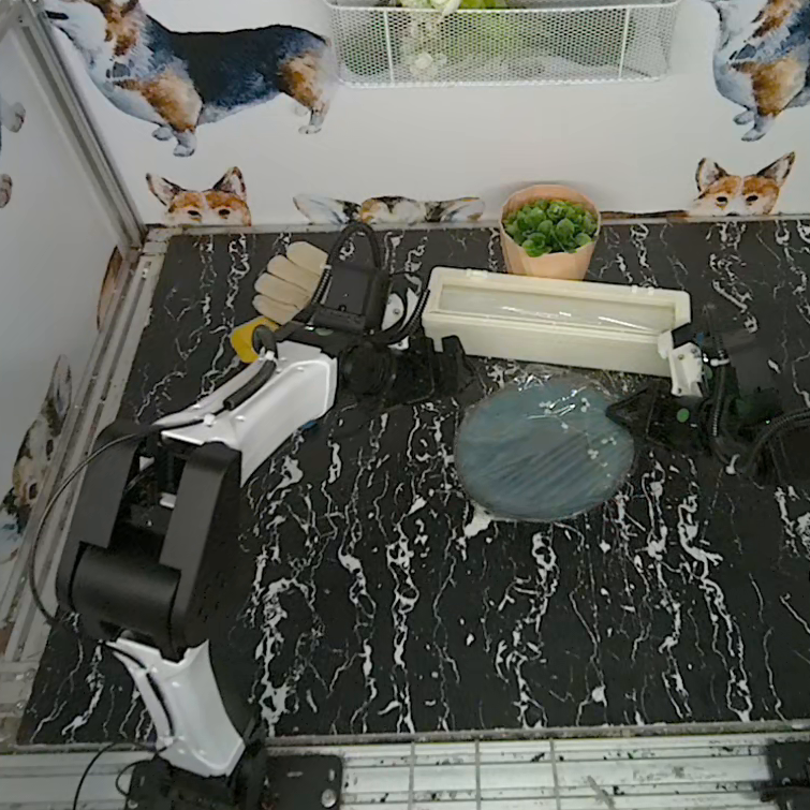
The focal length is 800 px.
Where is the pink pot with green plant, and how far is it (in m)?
(549, 230), 1.034 m
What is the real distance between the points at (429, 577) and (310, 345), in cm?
35.3
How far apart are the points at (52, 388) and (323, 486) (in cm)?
39.5
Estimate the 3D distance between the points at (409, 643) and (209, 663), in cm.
31.8
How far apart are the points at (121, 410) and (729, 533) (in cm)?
77.2
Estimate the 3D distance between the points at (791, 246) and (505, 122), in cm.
47.3
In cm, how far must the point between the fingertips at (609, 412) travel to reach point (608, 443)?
4.4
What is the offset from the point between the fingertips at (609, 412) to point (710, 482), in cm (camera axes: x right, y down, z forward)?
11.7, 8.0, -2.5
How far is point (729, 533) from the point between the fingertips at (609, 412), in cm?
19.3
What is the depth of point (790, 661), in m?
0.839
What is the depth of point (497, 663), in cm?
83.5
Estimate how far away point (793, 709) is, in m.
0.804
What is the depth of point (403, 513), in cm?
94.4
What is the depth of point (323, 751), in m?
0.789
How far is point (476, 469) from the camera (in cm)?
95.1
